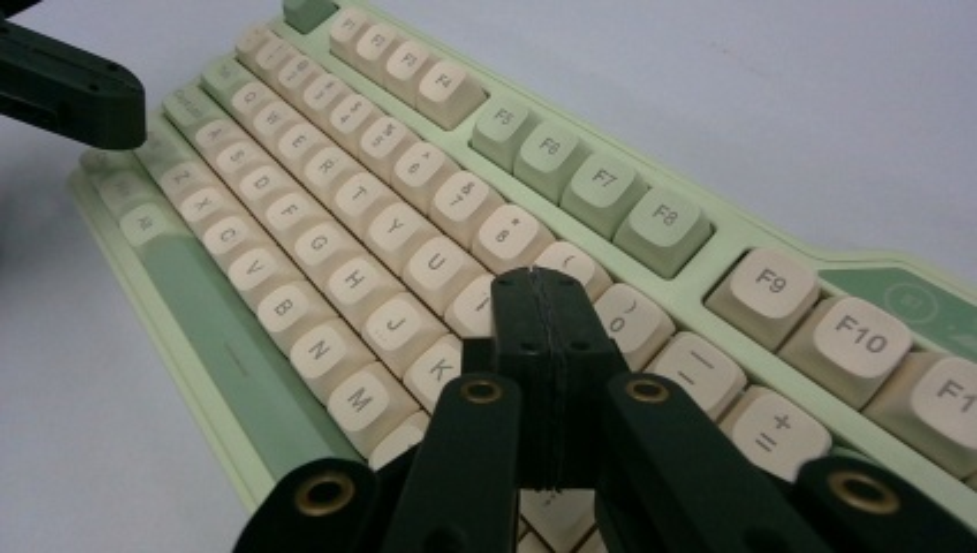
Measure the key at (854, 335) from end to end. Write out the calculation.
Real span ≈ 1.8 cm
Edges: (822, 382), (874, 307)
Span in the image = √((874 - 822)² + (382 - 307)²) = 91 px
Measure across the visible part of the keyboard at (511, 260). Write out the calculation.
Real span ≈ 24.6 cm
Edges: (102, 248), (943, 274)
Span in the image = √((943 - 102)² + (274 - 248)²) = 841 px
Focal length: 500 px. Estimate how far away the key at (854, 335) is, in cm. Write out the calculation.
Distance from the camera = focal length · real span / span in the image = 500 · 1.8 / 91 = 9.9 cm
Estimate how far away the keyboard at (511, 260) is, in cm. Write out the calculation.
Distance from the camera = focal length · real span / span in the image = 500 · 24.6 / 841 = 14.6 cm
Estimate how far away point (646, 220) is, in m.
0.124
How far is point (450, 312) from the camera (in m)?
0.130
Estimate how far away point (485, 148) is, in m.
0.154
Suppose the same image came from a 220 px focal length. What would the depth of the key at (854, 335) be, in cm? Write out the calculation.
Distance from the camera = focal length · real span / span in the image = 220 · 1.8 / 91 = 4.4 cm
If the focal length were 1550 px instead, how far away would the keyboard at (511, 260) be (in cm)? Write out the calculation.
Distance from the camera = focal length · real span / span in the image = 1550 · 24.6 / 841 = 45.3 cm
